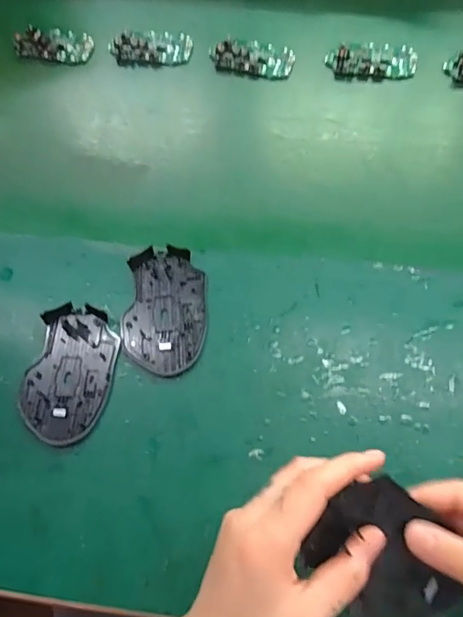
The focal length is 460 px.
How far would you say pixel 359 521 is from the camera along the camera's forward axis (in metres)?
0.255

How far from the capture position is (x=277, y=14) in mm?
594

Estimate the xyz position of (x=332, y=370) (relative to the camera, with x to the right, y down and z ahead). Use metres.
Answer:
(0.085, 0.052, 0.387)

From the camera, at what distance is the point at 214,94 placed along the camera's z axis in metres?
0.536

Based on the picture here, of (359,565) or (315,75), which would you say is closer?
(359,565)

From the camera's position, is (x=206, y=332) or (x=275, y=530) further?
(x=206, y=332)

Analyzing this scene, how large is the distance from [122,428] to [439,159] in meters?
0.401

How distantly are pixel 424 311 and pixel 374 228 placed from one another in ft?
0.298

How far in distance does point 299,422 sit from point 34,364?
0.764 ft

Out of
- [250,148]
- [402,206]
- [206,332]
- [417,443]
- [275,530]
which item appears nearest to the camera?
[275,530]

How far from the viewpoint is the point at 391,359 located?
0.386 meters

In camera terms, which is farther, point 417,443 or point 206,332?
point 206,332

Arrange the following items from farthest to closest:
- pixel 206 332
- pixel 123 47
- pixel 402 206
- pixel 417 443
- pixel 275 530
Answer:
pixel 123 47, pixel 402 206, pixel 206 332, pixel 417 443, pixel 275 530

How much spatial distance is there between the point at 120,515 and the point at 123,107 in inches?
16.74

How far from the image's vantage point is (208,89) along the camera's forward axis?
538 millimetres

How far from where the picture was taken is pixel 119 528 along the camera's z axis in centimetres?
34.8

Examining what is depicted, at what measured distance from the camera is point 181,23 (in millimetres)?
581

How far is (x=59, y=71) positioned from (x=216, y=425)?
47.1cm

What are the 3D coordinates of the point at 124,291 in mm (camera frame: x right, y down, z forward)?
(-97, -15, 424)

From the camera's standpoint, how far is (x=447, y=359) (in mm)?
383

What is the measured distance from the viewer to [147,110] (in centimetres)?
52.4

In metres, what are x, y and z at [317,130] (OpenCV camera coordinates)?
(0.091, -0.188, 0.496)

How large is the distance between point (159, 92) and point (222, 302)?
0.282 m
